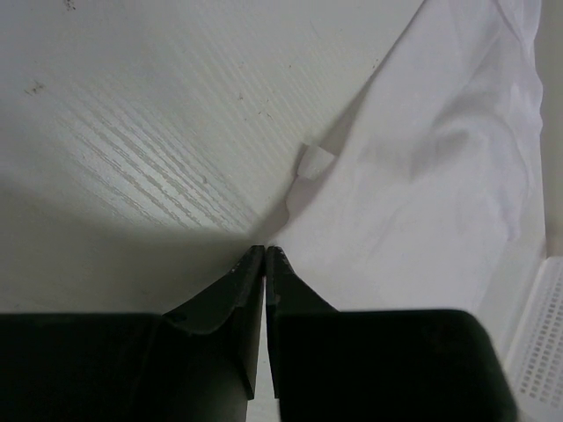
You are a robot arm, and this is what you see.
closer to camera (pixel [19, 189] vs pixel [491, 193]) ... pixel [19, 189]
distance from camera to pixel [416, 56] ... 21 cm
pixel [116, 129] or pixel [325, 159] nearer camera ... pixel [116, 129]
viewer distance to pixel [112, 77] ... 10 cm
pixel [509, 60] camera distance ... 32 cm
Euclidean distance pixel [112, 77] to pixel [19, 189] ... 4 cm
